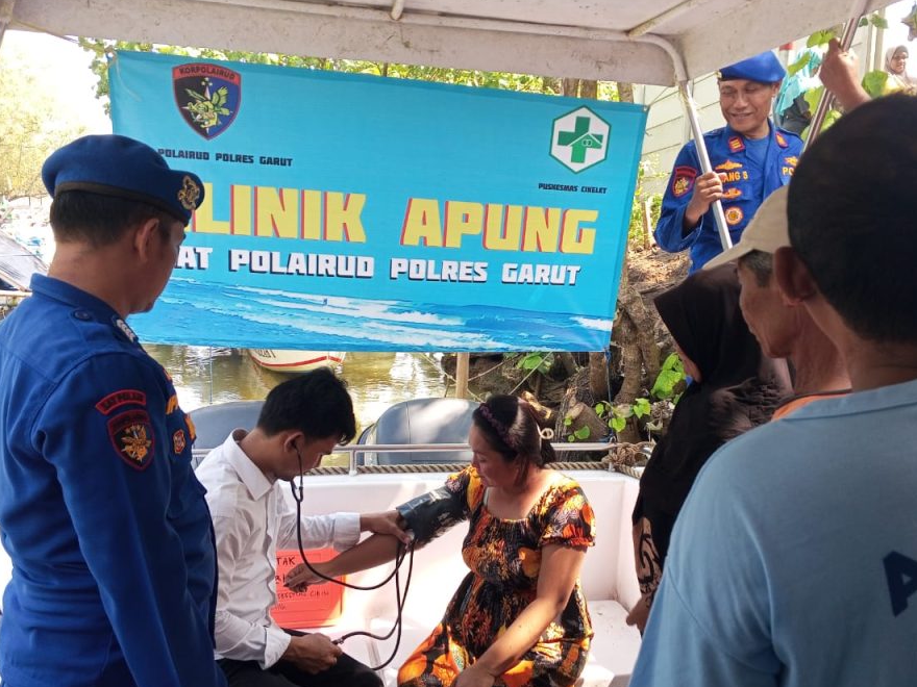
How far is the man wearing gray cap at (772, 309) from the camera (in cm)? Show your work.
Endpoints: (772, 192), (840, 396)
Actual span ≈ 29.9 cm
Apparent span = √((840 - 772)² + (396 - 192)²) = 215 px
Focal length ≈ 780 px
Distance = focal length · actual span / apparent span = 780 · 29.9 / 215 = 108.5 cm
